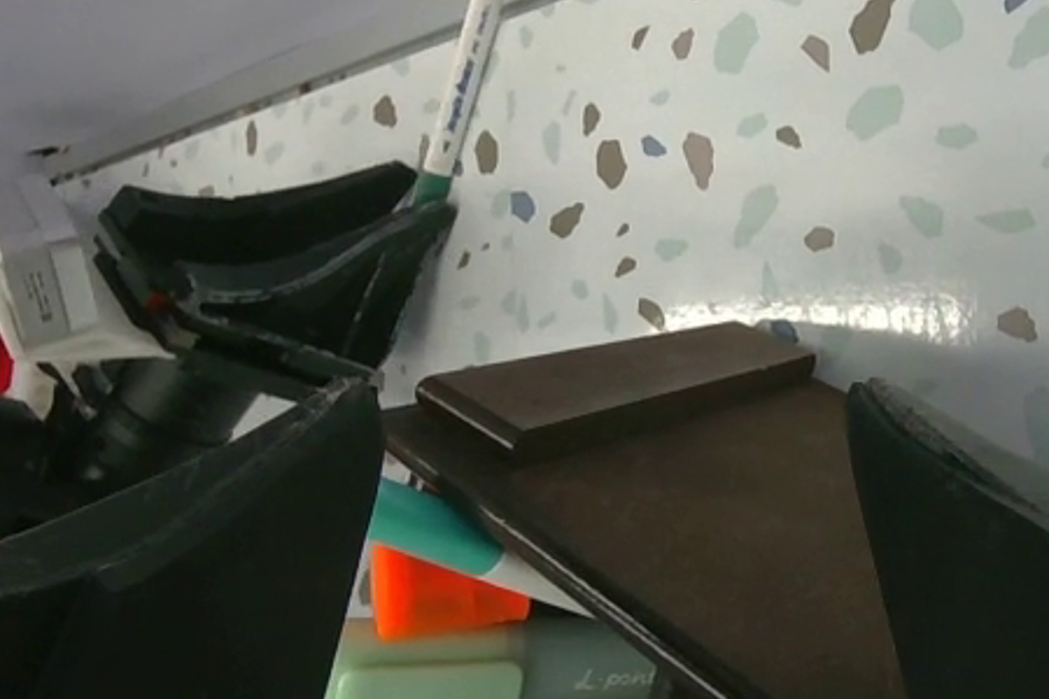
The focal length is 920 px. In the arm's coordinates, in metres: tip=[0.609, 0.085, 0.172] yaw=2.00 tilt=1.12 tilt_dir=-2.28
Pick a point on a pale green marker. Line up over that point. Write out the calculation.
Pale green marker: pixel (486, 12)
Going straight down, the gripper lands at: (960, 376)
Offset right in the picture ≈ -0.195 m
Offset up in the picture ≈ 0.152 m
Picture right, in the arm's axes = (cos(yaw), sin(yaw)) = (cos(2.00), sin(2.00)) = (-0.416, 0.909)
Picture up, in the arm's axes = (-sin(yaw), cos(yaw)) = (-0.909, -0.416)
Move = offset right × picture right + offset up × picture up = -0.195 × (-0.416, 0.909) + 0.152 × (-0.909, -0.416) = (-0.057, -0.240) m
Target = tip + move = (0.609, 0.085) + (-0.057, -0.240) = (0.552, -0.155) m
Distance to move = √((-0.057)² + (-0.240)²) = 0.247 m
Already lined up (within 0.02 m)? 0.247 ≥ 0.02, so no
